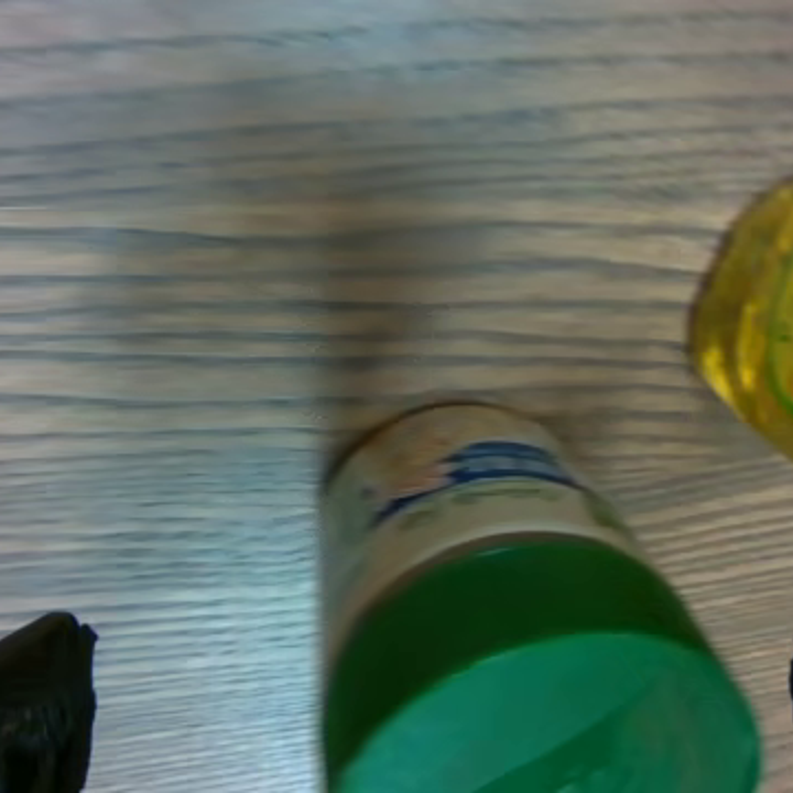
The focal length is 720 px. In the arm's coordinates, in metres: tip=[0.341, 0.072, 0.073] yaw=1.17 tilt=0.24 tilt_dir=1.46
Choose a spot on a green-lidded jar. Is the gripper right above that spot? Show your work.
Green-lidded jar: at (529, 679)
Going straight down, the gripper lands at: (461, 655)
Gap right in the image ≈ 0.008 m
Gap up in the image ≈ -0.001 m
Image right, in the arm's axes = (cos(yaw), sin(yaw)) = (cos(1.17), sin(1.17)) = (0.390, 0.921)
Image up, in the arm's axes = (-sin(yaw), cos(yaw)) = (-0.921, 0.390)
Move = gap right · image right + gap up · image up = 0.008 · (0.390, 0.921) + (-0.001) · (-0.921, 0.390) = (0.004, 0.007) m
Goal = tip + move = (0.341, 0.072) + (0.004, 0.007) = (0.345, 0.079) m
Length of the move = √(0.004² + 0.007²) = 0.008 m
Lined up (within 0.02 m)? 0.008 < 0.02, so yes
